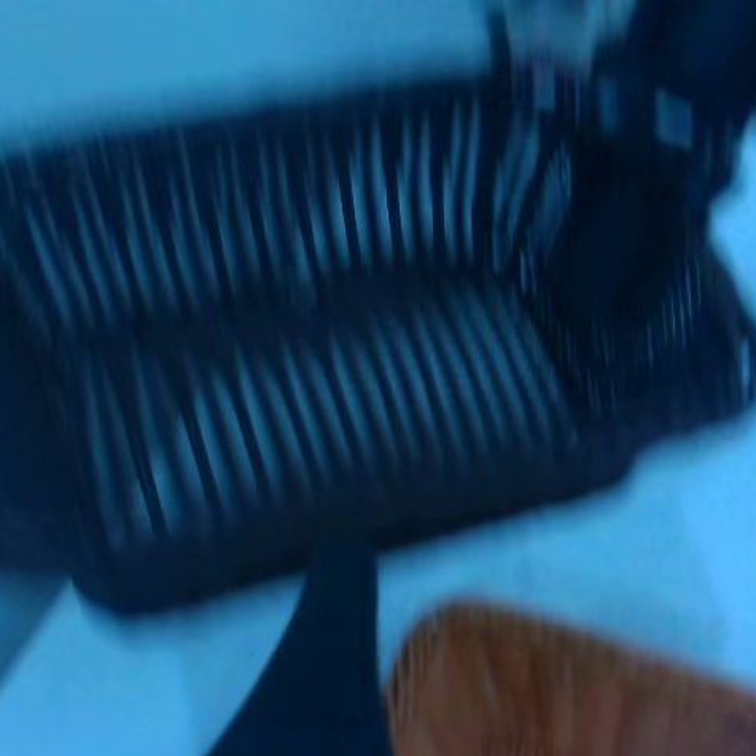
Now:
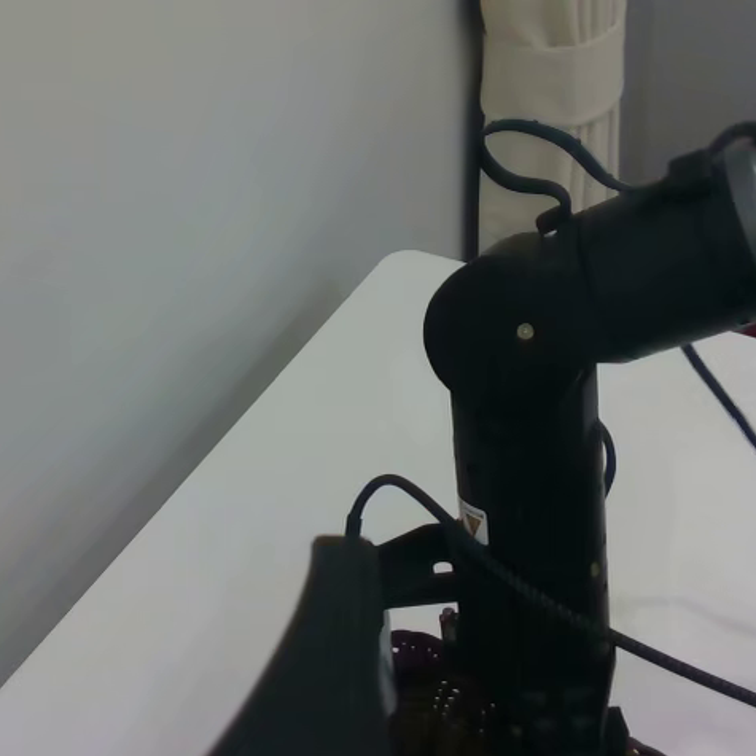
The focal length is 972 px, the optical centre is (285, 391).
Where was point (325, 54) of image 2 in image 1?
out of view
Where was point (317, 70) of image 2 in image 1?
out of view
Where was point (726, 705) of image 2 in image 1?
out of view
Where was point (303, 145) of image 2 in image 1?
out of view
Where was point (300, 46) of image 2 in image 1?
out of view
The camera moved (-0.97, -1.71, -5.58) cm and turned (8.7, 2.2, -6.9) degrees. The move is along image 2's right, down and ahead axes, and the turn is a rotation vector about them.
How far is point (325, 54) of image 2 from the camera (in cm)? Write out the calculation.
Match in image 1: out of view, so can't triangulate
Estimated depth ≈ 101.0 cm
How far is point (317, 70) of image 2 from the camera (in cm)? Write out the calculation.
Match in image 1: out of view, so can't triangulate
Estimated depth ≈ 100.8 cm
